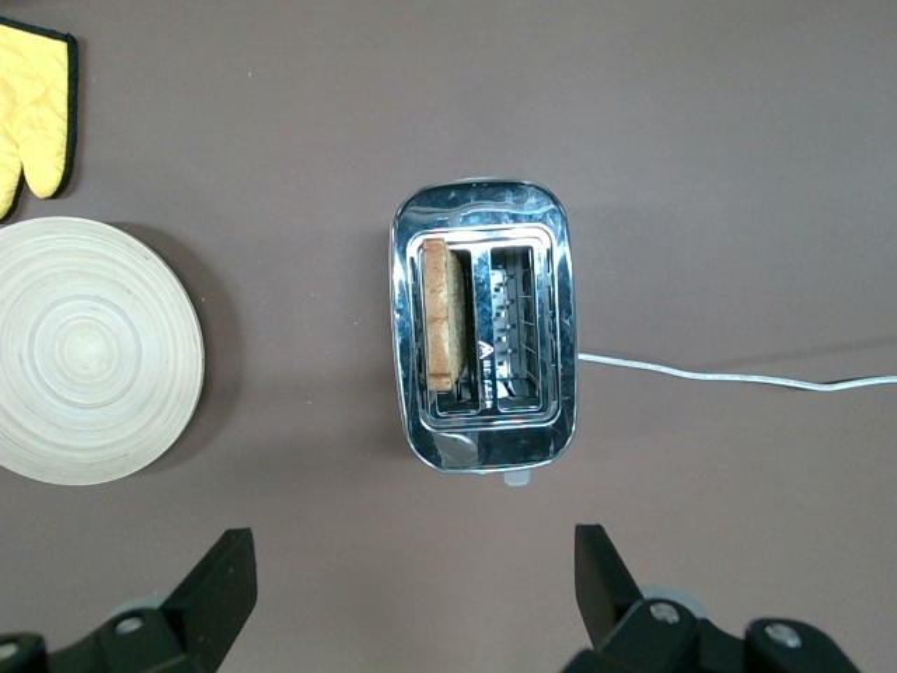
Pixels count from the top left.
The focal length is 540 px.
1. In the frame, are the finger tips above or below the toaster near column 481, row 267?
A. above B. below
B
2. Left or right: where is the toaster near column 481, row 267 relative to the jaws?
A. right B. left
A
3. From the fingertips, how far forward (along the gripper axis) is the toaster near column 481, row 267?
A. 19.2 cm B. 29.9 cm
B
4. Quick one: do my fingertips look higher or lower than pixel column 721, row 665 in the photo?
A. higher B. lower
A
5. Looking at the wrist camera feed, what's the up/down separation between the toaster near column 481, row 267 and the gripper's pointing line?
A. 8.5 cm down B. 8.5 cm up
B
